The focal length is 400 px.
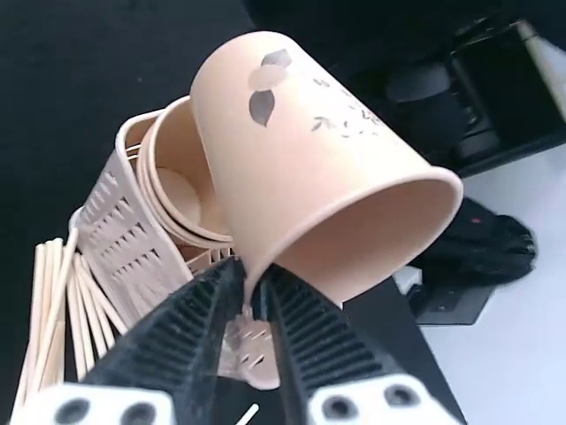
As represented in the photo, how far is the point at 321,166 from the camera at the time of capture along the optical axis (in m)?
0.115

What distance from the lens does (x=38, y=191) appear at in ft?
0.986

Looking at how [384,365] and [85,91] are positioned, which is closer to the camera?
[384,365]

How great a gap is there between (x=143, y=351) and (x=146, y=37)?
367 millimetres

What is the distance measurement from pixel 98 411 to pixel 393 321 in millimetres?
449

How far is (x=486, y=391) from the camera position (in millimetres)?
819

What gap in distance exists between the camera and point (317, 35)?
61.2 cm

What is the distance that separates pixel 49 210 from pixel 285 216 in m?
0.255

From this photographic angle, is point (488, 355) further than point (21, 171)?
Yes

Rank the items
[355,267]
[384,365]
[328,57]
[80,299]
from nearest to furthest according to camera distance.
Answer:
[384,365] → [355,267] → [80,299] → [328,57]

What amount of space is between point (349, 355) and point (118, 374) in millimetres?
50

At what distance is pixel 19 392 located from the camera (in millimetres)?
264

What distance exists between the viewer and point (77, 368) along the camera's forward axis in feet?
0.927

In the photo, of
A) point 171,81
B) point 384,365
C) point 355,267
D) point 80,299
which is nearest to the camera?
point 384,365

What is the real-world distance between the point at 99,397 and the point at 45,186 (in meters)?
0.274

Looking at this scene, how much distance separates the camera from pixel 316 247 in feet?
0.606

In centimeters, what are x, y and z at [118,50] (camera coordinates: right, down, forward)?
(-14.4, -14.2, 36.7)

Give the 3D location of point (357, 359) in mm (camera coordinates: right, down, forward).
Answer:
(18, 34, 91)

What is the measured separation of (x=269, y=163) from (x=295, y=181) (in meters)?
0.013

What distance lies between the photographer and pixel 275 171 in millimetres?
122

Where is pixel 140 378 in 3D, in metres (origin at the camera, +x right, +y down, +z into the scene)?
(-0.029, 0.036, 0.084)

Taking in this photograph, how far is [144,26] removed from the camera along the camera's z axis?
1.275 ft

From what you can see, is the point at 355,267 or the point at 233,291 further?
the point at 355,267
